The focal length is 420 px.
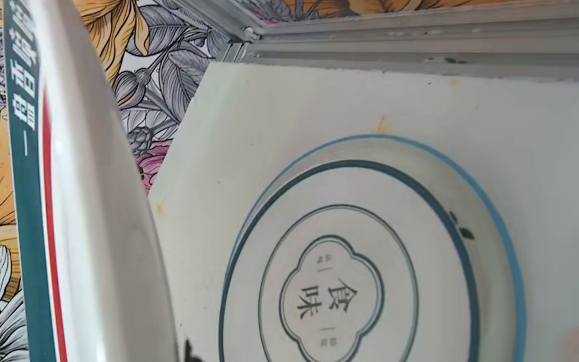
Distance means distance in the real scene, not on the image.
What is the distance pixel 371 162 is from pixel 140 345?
0.255 metres

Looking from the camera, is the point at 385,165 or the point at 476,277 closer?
the point at 476,277

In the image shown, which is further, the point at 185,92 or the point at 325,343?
the point at 185,92

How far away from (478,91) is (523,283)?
109mm

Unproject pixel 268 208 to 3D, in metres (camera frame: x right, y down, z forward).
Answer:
(-0.020, 0.021, 0.356)

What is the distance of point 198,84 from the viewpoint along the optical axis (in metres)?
0.601

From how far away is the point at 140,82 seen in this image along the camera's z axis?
1.787 feet

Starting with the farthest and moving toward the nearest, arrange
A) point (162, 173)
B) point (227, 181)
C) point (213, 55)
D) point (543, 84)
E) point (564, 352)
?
point (213, 55), point (162, 173), point (227, 181), point (543, 84), point (564, 352)

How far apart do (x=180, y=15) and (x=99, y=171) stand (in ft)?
1.799

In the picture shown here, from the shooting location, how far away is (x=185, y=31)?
567mm

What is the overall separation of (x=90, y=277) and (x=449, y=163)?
0.843 ft

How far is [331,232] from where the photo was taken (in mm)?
309

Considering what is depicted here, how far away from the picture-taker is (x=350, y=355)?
276 millimetres

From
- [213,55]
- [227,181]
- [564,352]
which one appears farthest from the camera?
[213,55]

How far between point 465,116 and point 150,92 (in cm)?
40.1

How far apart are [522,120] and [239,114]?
0.269 meters

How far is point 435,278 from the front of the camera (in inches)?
10.27

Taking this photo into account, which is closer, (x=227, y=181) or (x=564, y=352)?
(x=564, y=352)

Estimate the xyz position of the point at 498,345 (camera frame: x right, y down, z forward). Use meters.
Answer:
(0.091, 0.071, 0.242)

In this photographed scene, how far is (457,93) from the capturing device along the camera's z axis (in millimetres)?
308

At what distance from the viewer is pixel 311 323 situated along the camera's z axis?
29.9 cm

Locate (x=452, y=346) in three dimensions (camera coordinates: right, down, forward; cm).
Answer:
(7.4, 7.4, 24.6)

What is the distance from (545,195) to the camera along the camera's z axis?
25.6 centimetres
